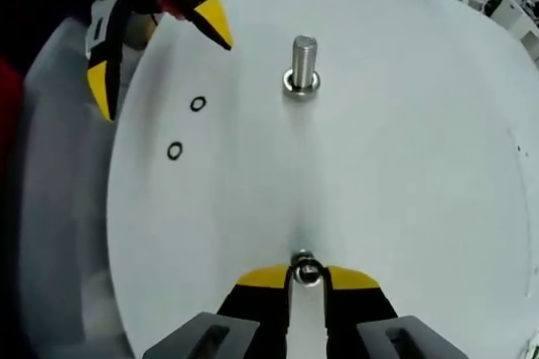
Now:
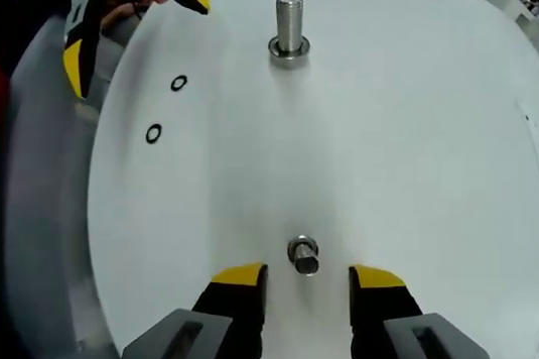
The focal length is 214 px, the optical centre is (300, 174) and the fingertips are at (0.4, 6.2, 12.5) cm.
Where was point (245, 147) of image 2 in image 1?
[258, 172]
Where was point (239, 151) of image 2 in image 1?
[253, 175]
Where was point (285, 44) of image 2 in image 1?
[298, 81]
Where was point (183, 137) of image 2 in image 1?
[201, 155]
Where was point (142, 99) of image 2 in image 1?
[162, 114]
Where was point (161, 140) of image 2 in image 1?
[181, 157]
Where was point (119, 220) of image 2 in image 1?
[139, 225]
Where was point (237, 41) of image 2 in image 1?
[252, 67]
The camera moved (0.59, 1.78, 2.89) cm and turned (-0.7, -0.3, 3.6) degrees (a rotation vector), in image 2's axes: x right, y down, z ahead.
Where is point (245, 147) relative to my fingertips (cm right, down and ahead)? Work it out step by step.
Match in image 1: (258, 172)
Lens distortion: small
With the camera's turn undone = (258, 172) rotated by (0.7, 0.3, -3.6) degrees = (259, 172)
Parallax in y = 172 - 147 = 25 px
Pixels from centre = 172 - 174 = -2 px
Depth = (focal length × move down - pixels from centre × move ahead) / parallax = (214 × 1.78 - (-2) × 2.89) / 25 = (380.92 - (-5.78)) / 25 = 386.7 / 25 = 15.5 cm
Right of the camera = (x - centre x) × depth / focal length = (245 - 300) × 15.5 / 214 = -4.0 cm
Down from the camera = (y - centre y) × depth / focal length = (147 - 174) × 15.5 / 214 = -2.0 cm
Offset = (right, down, depth) - fingertips = (-4.0, -2.0, 15.5) - (0.4, 6.2, 12.5) = (-4.4, -8.2, 3.0) cm
Is that point where the fingertips would close? no
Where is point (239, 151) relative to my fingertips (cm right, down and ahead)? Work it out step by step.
Match in image 1: (253, 175)
Lens distortion: small
With the camera's turn undone = (253, 175) rotated by (0.7, 0.3, -3.6) degrees = (254, 175)
Parallax in y = 175 - 151 = 24 px
Pixels from centre = 175 - 174 = 1 px
Depth = (focal length × move down - pixels from centre × move ahead) / parallax = (214 × 1.78 - 1 × 2.89) / 24 = (380.92 - 2.89) / 24 = 378.03 / 24 = 15.8 cm
Right of the camera = (x - centre x) × depth / focal length = (239 - 300) × 15.8 / 214 = -4.5 cm
Down from the camera = (y - centre y) × depth / focal length = (151 - 174) × 15.8 / 214 = -1.7 cm
Offset = (right, down, depth) - fingertips = (-4.5, -1.7, 15.8) - (0.4, 6.2, 12.5) = (-4.9, -7.9, 3.3) cm
Is that point where the fingertips would close? no
